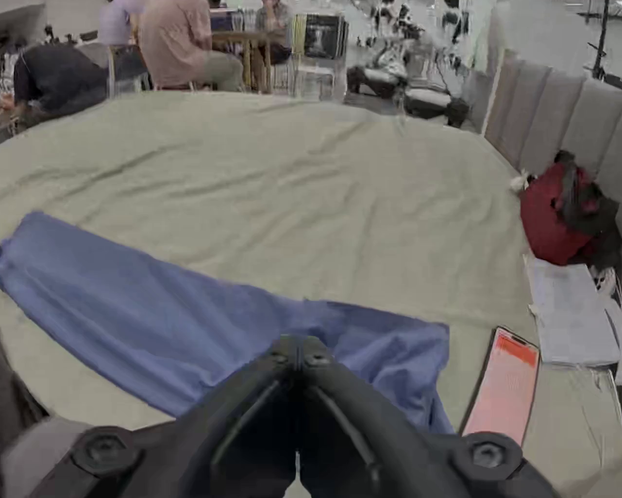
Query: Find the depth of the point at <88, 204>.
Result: 387 millimeters
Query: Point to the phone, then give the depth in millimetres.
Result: <502, 381>, 242 millimeters
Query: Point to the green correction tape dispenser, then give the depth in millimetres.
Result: No green correction tape dispenser in view
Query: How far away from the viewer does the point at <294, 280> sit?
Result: 339 millimeters
